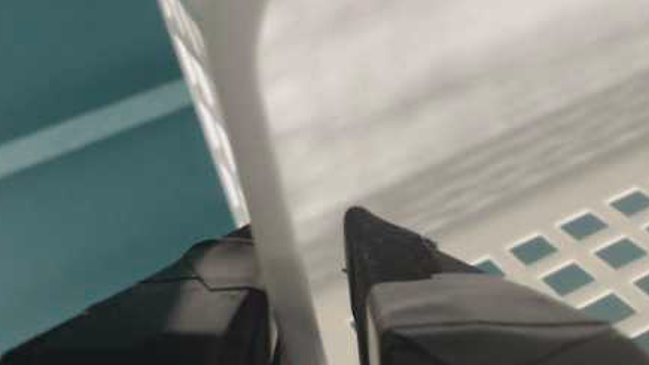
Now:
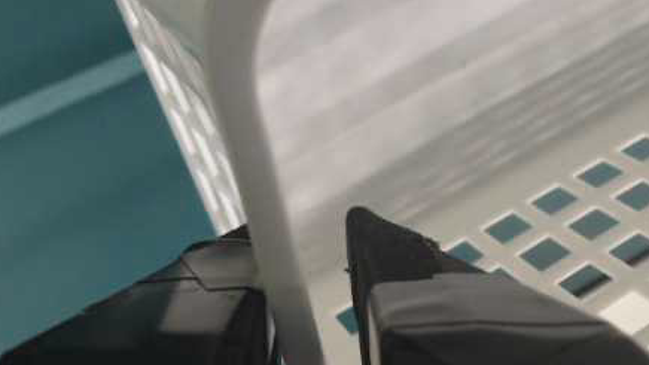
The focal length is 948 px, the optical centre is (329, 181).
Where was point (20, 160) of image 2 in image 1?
[37, 200]
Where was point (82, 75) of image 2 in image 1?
[118, 105]
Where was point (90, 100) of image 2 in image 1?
[124, 135]
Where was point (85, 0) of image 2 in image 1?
[129, 19]
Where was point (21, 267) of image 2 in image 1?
[28, 323]
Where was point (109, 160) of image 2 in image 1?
[140, 204]
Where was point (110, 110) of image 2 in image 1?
[147, 148]
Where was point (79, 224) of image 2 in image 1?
[99, 276]
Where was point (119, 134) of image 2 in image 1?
[155, 176]
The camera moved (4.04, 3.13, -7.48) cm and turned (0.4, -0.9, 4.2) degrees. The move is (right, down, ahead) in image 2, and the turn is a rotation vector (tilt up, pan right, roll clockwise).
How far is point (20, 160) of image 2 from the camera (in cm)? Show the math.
In image 1: (37, 200)
Lens distortion: small
With the camera's turn undone = (37, 200) rotated by (-0.4, 0.9, -4.2) degrees = (56, 227)
Parallax in y = 227 − 160 = 67 px
Pixels from centre = 227 − 181 = 46 px
Depth = (focal length × move down − pixels from centre × move ahead) ÷ parallax = (948 × 3.13 − 46 × (-7.48)) ÷ 67 = (2967.24 − (-344.08)) ÷ 67 = 3311.32 ÷ 67 = 49.4 cm
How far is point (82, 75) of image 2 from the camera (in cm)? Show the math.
In image 1: (118, 105)
Lens distortion: small
With the camera's turn undone = (118, 105) rotated by (-0.4, 0.9, -4.2) degrees = (129, 127)
Parallax in y = 127 − 75 = 52 px
Pixels from centre = 127 − 181 = -54 px
Depth = (focal length × move down − pixels from centre × move ahead) ÷ parallax = (948 × 3.13 − (-54) × (-7.48)) ÷ 52 = (2967.24 − 403.92) ÷ 52 = 2563.32 ÷ 52 = 49.3 cm
